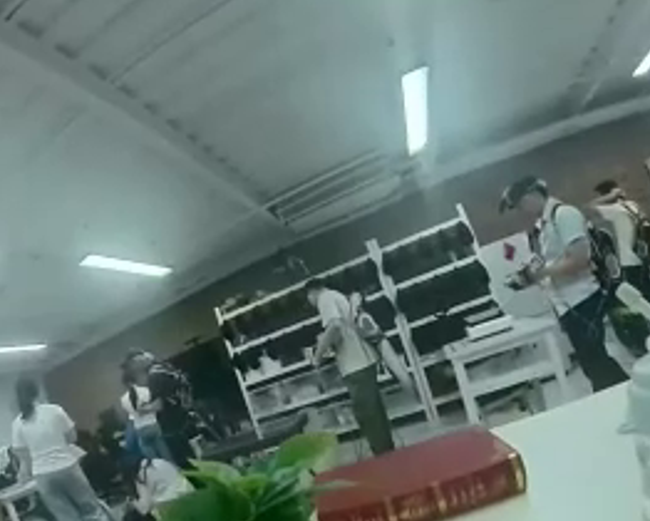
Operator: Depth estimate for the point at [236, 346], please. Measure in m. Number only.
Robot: 4.17
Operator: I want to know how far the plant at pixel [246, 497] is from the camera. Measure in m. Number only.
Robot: 0.25
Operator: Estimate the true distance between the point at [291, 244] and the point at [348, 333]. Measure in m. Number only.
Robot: 2.26
